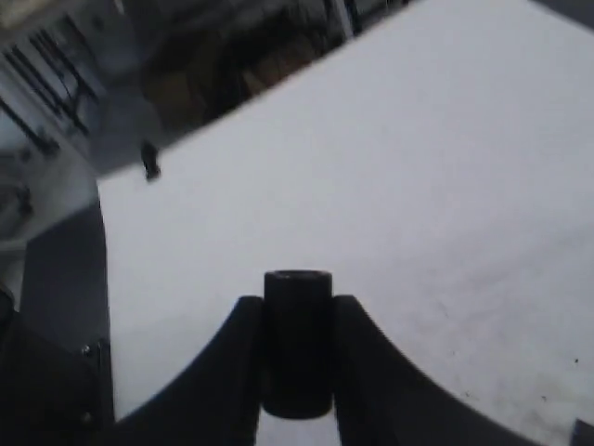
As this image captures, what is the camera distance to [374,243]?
0.414 metres

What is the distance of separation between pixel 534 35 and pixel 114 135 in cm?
205.2

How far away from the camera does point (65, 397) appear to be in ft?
1.291

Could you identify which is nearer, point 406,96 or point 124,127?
point 406,96

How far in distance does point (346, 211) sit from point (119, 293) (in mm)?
266

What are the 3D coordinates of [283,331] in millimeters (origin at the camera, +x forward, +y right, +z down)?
(106, -3, 30)

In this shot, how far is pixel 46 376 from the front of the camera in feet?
1.261

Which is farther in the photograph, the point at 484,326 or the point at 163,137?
the point at 163,137

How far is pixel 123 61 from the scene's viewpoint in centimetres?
270.4

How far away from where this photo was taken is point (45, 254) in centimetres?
60.1

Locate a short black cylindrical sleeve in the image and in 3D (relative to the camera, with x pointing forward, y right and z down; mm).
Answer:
(297, 344), at (105, 0, 33)

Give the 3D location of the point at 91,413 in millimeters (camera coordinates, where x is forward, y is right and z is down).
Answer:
(398, -180, 184)

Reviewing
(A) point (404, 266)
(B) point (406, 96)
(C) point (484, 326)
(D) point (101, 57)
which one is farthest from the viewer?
(D) point (101, 57)

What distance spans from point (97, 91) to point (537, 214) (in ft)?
8.778

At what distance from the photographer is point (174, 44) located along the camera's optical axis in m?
2.025

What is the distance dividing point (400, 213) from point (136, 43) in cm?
279.2

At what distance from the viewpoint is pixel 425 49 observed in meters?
0.561

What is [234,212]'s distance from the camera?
512 millimetres
